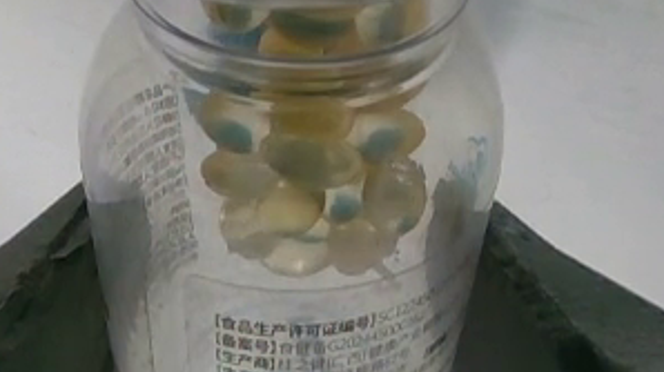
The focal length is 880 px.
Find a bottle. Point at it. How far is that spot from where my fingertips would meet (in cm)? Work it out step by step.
Where the fingertips would meet: pixel (289, 185), depth ≈ 14.9 cm
Bottle: pixel (290, 116), depth ≈ 9.0 cm
Ahead = object depth - fingertip depth = 9.0 - 14.9 = -5.9 cm
Right of the fingertips ≈ 0.0 cm
Down from the fingertips ≈ -1.4 cm
Distance = sqrt(ahead^2 + right^2 + down^2) = sqrt((-5.9)^2 + 0.0^2 + (-1.4)^2) = 6.1 cm
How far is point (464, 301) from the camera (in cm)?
11.4
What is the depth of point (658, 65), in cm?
16.8
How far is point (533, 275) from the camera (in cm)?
9.5
